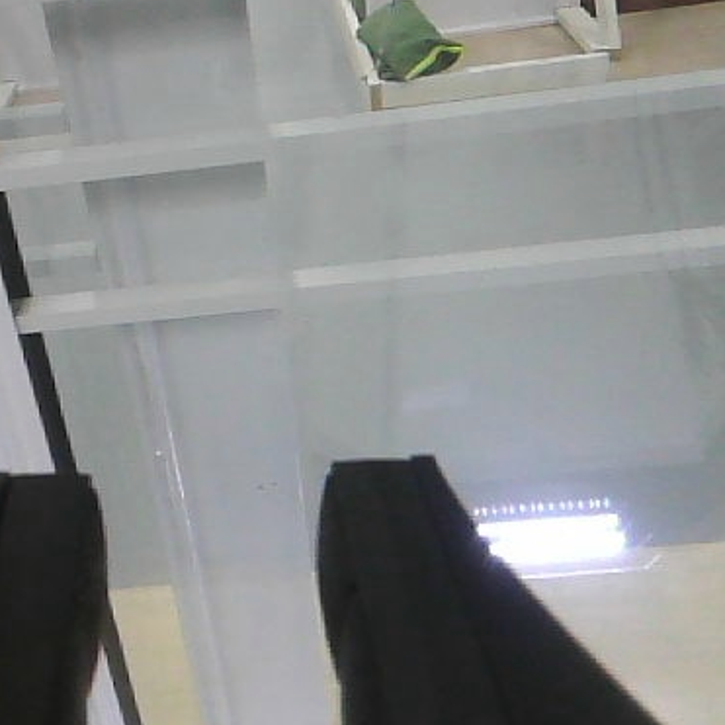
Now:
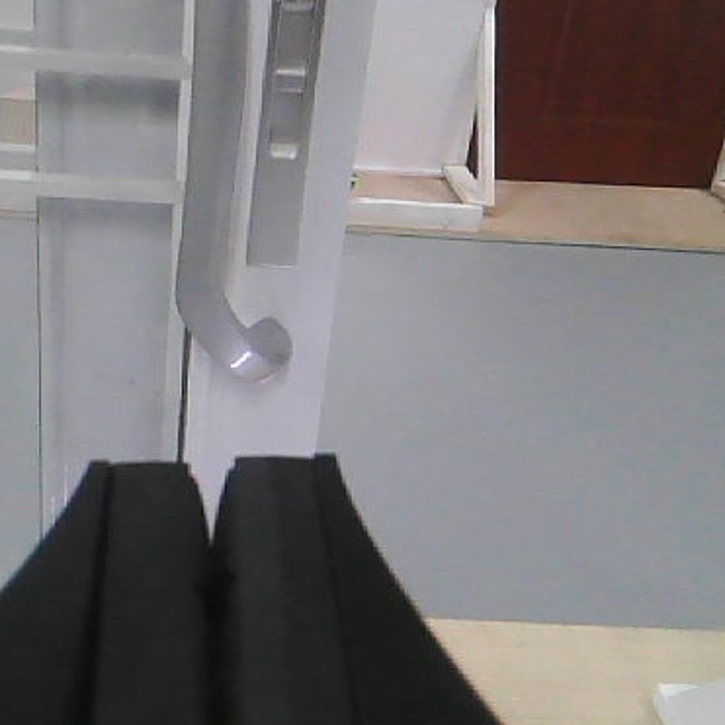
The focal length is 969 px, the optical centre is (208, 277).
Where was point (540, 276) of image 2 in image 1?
[686, 122]
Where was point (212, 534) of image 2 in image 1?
on the gripper
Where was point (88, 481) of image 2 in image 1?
on the gripper
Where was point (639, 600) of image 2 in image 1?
out of view
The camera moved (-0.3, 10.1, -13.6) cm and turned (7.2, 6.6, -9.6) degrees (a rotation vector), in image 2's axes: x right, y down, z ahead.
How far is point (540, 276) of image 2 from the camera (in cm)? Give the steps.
Same point in image 1: (686, 122)
Lens distortion: small
Without the rotation = (686, 122) rotated by (-7.2, -6.6, 9.6) degrees = (560, 317)
Shift in y = 317 − 276 = 41 px
Pixels from centre = 317 − 277 = 40 px
Depth = (focal length × move down − pixels from centre × move ahead) / shift = (969 × 10.1 − 40 × (-13.6)) / 41 = (9786.9 − (-544)) / 41 = 10330.9 / 41 = 252.0 cm
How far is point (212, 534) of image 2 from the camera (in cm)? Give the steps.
Same point in image 1: it moves with the camera, so can't triangulate
Depth ≈ 9.8 cm
